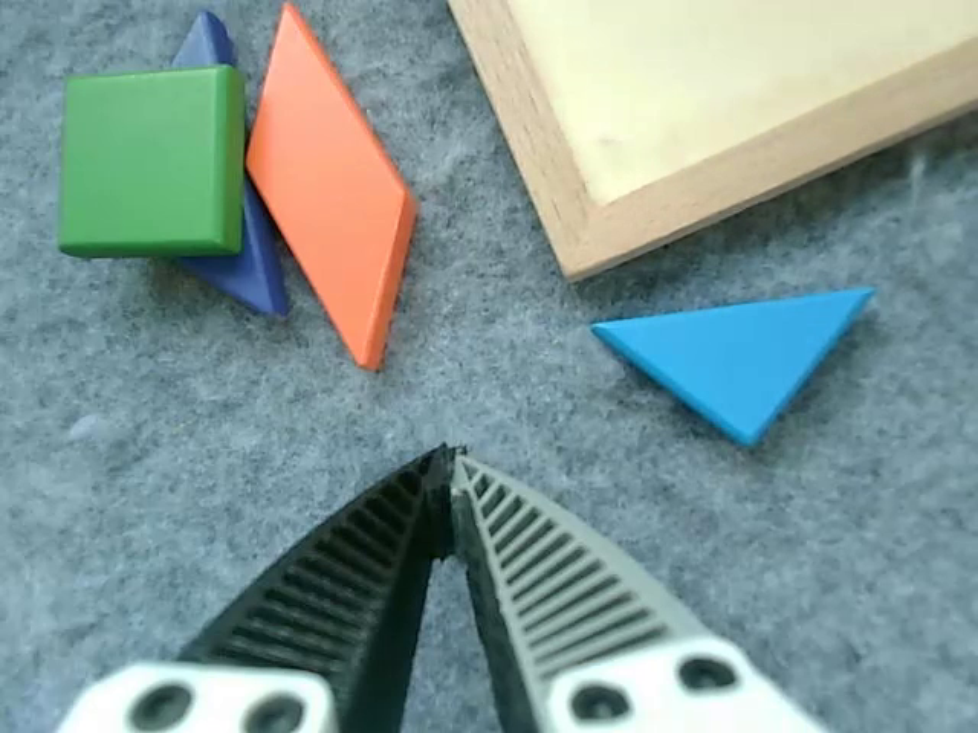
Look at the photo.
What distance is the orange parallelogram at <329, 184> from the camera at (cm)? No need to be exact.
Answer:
13 centimetres.
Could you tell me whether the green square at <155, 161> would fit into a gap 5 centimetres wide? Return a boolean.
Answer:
true
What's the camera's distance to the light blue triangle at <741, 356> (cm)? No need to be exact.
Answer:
Roughly 11 centimetres.
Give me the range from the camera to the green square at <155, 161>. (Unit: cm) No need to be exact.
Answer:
The camera is 13 centimetres from the green square at <155, 161>.
